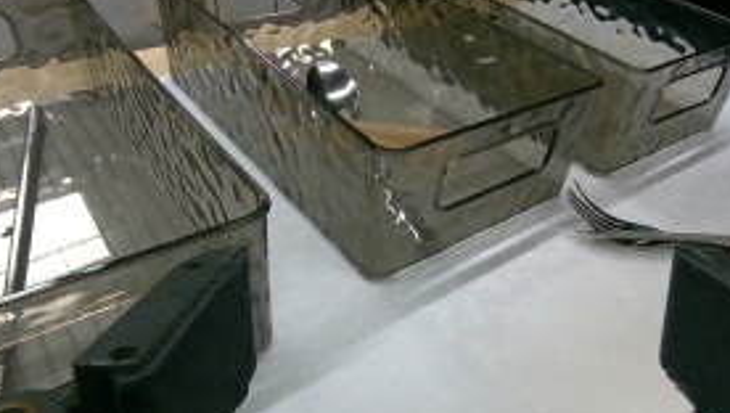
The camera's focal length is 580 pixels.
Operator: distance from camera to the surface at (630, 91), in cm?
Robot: About 33.1 cm from the camera.
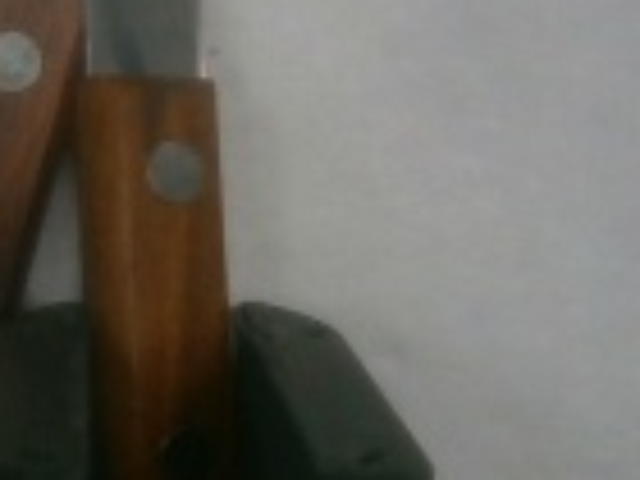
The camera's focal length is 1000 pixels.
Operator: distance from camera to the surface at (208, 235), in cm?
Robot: About 8.4 cm from the camera.
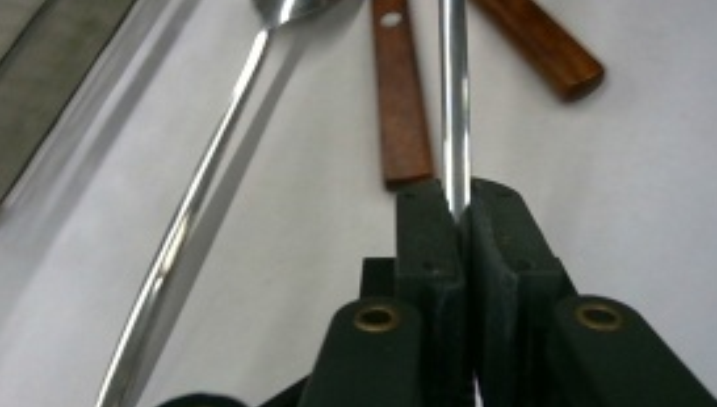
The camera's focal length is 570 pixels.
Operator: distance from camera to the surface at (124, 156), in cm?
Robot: About 20.4 cm from the camera.
